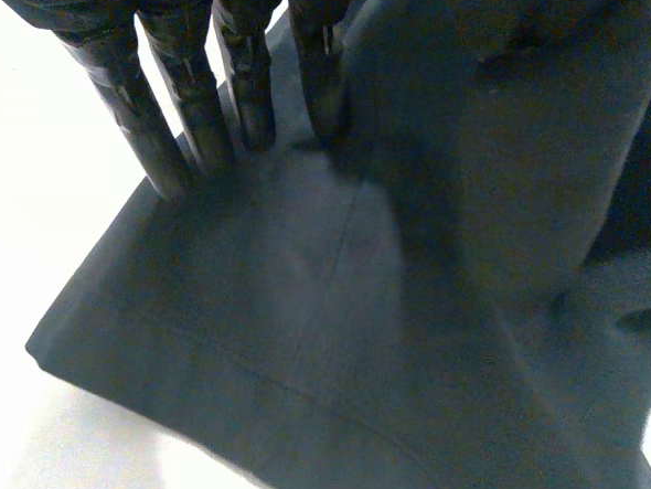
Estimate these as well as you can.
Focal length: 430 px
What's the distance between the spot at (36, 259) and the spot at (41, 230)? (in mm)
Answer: My estimate is 41 mm.
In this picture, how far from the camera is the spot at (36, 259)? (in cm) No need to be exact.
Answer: About 34 cm.
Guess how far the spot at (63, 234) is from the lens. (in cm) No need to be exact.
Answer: The camera is 37 cm from the spot at (63, 234).
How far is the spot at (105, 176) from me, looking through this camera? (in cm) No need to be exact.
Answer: Around 46 cm.
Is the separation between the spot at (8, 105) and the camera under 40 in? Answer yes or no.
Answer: yes
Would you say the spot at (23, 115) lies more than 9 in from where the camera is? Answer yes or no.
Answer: yes
